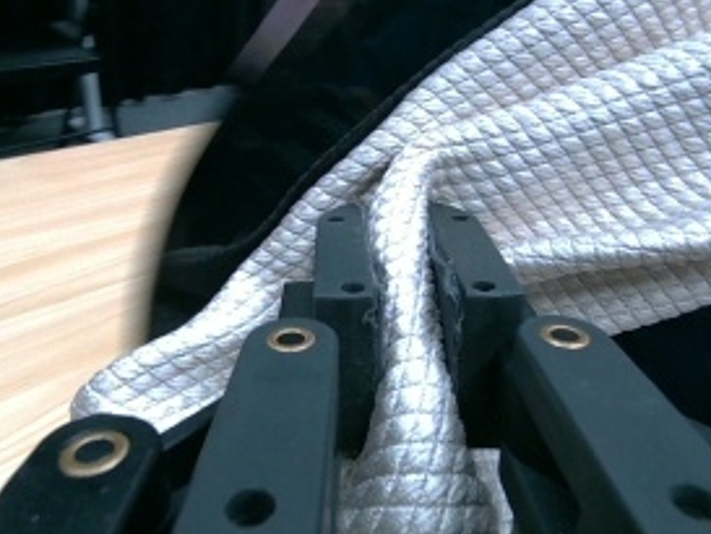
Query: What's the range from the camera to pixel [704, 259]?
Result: 4.5 inches.
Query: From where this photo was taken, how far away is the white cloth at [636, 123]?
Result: 4.4 inches.
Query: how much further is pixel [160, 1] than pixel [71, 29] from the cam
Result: 17.2 inches.
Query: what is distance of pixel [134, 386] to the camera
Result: 4.1 inches.
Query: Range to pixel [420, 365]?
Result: 3.4 inches.
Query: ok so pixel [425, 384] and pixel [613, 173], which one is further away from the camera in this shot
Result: Pixel [613, 173].
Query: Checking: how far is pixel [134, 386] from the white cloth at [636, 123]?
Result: 4.3 inches.
